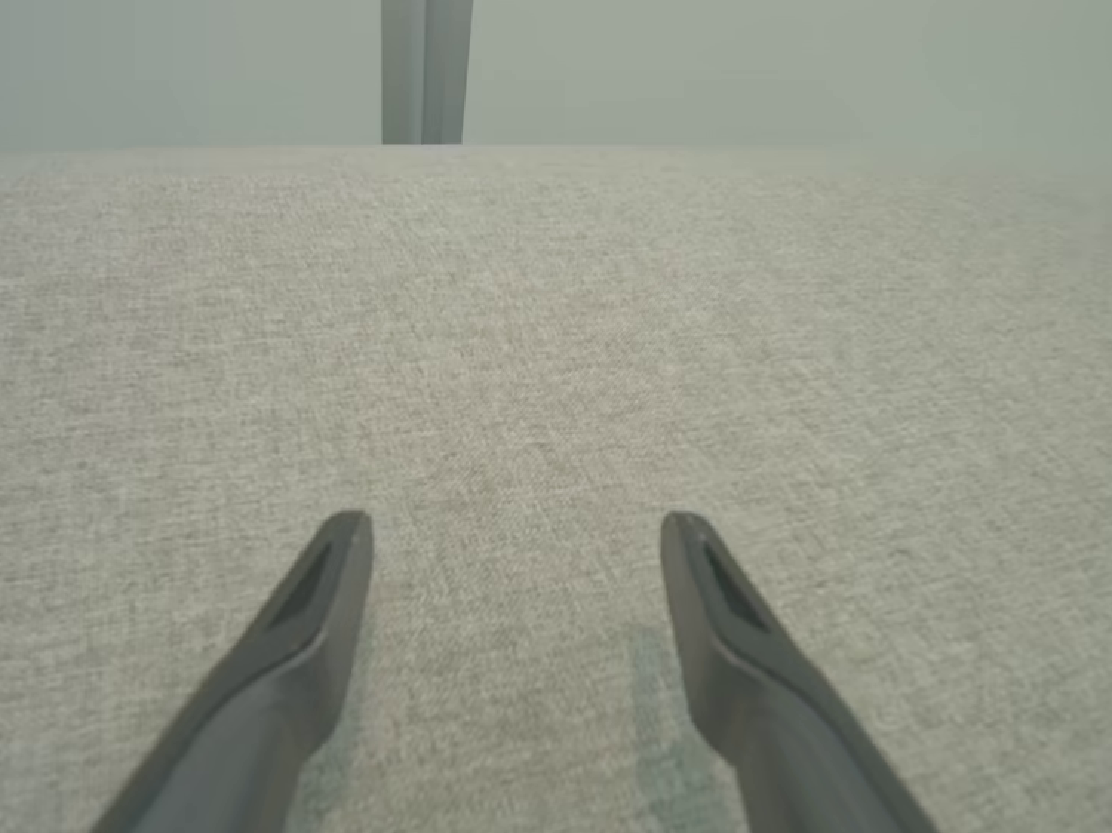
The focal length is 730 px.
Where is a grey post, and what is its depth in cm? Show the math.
Position in the image: (426, 61)
Edge pixels: (383, 65), (467, 65)
Span in pixels = 467 − 383 = 84 px
Real span ≈ 6.3 cm
Depth = focal length × real span / span in pixels = 730 × 6.3 / 84 = 54.8 cm
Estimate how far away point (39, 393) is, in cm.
13.6
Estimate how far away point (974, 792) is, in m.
0.102
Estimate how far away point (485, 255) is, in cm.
19.3
